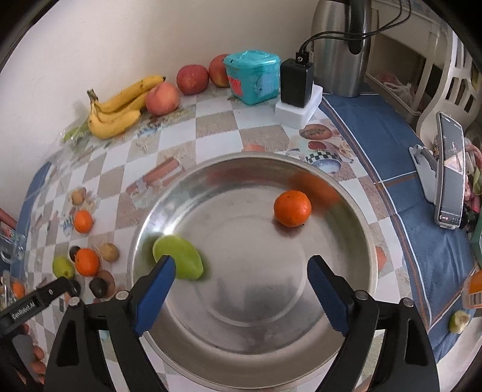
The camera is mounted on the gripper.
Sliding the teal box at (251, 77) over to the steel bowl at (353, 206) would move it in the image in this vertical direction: down.
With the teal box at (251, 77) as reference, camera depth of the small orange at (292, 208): closer.
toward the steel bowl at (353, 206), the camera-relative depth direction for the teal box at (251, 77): closer
